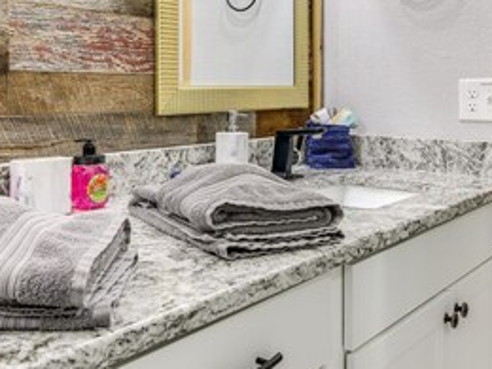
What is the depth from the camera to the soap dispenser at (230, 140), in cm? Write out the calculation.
Opposite edges: (232, 110), (231, 163)
True span parallel to the image plane ≈ 13.6 cm
Span in the image = √((232 - 231)² + (163 - 110)²) = 53 px
Focal length ≈ 630 px
Distance from the camera = focal length × true span / span in the image = 630 × 13.6 / 53 = 161.7 cm
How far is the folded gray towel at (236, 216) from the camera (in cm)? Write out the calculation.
Opposite edges: (131, 210), (343, 210)
True span parallel to the image plane ≈ 34.9 cm
Span in the image = 343 - 131 = 212 px
Distance from the camera = focal length × true span / span in the image = 630 × 34.9 / 212 = 103.7 cm
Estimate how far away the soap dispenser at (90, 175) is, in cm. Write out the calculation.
Opposite edges: (90, 138), (89, 210)
True span parallel to the image plane ≈ 14.1 cm
Span in the image = √((90 - 89)² + (210 - 138)²) = 72 px
Distance from the camera = focal length × true span / span in the image = 630 × 14.1 / 72 = 123.4 cm
